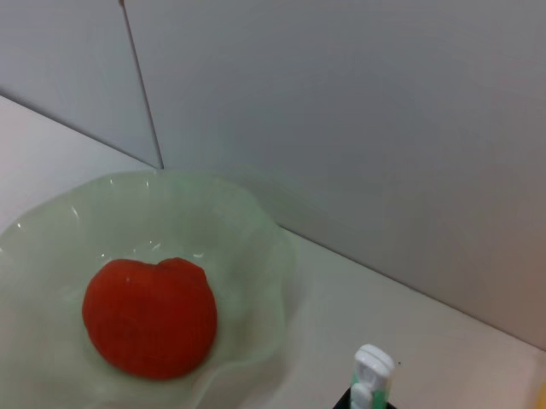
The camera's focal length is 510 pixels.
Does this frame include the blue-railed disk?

no

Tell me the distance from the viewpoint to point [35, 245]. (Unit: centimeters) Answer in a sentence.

In camera coordinates, point [35, 245] has a depth of 38.1 cm.

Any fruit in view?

yes

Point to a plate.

[257, 247]

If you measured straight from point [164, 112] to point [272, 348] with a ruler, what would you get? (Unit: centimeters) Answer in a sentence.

distance from point [164, 112] to point [272, 348] is roughly 22.3 cm

